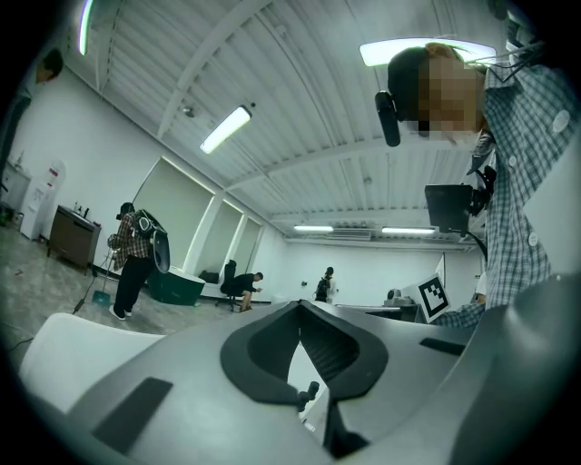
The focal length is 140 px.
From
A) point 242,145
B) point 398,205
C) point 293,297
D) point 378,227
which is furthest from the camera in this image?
point 293,297

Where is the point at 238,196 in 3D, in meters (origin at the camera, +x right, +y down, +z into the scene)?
(-1.565, -0.996, 3.581)

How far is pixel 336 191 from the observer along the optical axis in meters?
2.830

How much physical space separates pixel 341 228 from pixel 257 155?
9.780ft

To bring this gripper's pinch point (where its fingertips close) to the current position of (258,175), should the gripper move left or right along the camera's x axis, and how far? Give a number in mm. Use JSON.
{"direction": "left", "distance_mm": 753}

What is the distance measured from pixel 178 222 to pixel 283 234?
3.588 meters

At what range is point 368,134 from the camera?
5.018 ft

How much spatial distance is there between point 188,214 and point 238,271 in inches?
82.85

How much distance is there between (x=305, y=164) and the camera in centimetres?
206.5

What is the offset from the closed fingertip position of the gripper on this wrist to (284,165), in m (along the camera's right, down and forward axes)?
(-0.185, -1.234, 2.165)

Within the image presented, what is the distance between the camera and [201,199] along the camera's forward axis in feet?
10.170

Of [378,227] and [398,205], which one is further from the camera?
[378,227]

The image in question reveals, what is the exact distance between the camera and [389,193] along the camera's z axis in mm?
2426

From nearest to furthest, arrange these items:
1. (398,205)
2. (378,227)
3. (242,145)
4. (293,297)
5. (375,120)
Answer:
1. (375,120)
2. (242,145)
3. (398,205)
4. (378,227)
5. (293,297)

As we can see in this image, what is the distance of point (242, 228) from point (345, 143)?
11.357 ft

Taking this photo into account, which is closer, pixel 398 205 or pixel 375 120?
pixel 375 120

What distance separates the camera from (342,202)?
3.164 m

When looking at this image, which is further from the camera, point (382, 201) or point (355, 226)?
point (355, 226)

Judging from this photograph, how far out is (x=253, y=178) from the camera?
2705mm

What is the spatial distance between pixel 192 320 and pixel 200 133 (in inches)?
130.94

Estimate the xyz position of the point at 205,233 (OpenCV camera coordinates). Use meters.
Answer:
(-2.274, 0.038, 3.141)

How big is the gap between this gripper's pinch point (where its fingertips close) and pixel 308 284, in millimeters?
4816

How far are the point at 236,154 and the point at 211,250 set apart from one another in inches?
96.22

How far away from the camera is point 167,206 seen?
7.942 ft

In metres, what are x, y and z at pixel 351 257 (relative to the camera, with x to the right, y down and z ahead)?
(1.873, 0.825, 4.260)

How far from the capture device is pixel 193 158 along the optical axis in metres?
2.495

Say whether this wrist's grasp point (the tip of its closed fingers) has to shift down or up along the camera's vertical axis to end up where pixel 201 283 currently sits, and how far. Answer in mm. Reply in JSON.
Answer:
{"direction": "down", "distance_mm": 1013}
